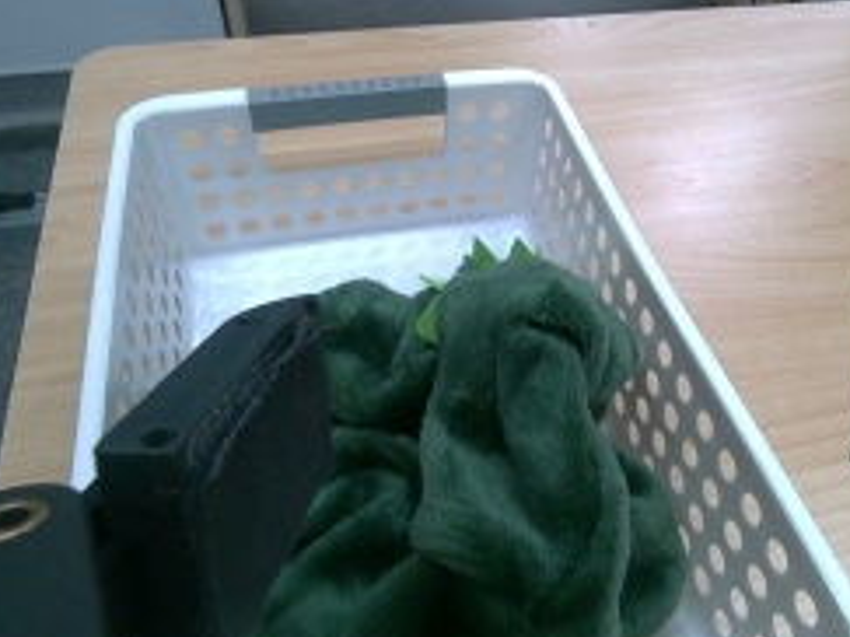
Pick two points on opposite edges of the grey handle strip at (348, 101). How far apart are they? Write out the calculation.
Physical size: about 7.8 cm
Endpoints: (249, 110), (445, 94)
Size in the image = sqrt((445 - 249)^2 + (110 - 94)^2) = 197 px
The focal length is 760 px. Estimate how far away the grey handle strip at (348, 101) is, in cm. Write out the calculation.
Distance = focal length * physical size / size in the image = 760 * 7.8 / 197 = 30.1 cm
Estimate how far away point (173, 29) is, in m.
1.318
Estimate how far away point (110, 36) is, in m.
1.296
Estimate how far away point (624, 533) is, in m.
0.177
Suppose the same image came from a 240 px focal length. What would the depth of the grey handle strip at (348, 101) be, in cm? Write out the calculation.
Distance = focal length * physical size / size in the image = 240 * 7.8 / 197 = 9.5 cm
